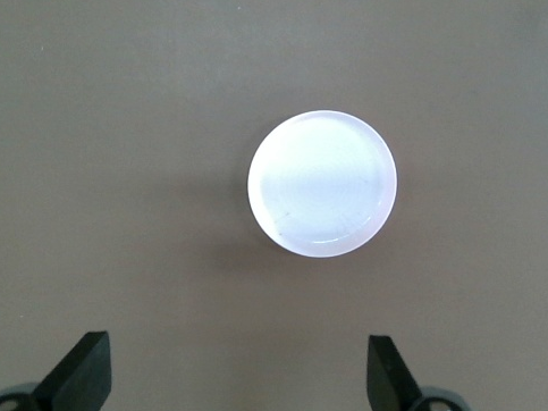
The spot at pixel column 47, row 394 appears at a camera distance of 11.6 centimeters.
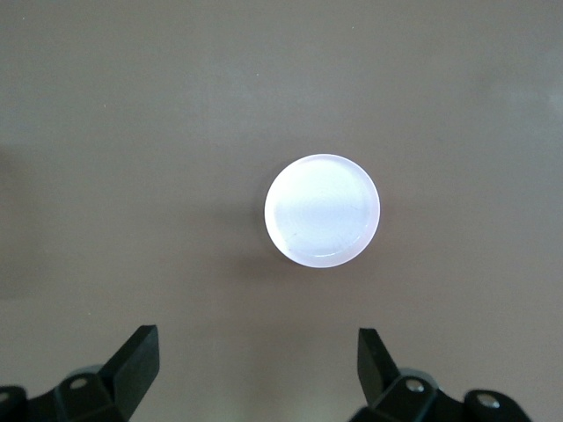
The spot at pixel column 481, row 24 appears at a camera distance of 51.9 centimeters.
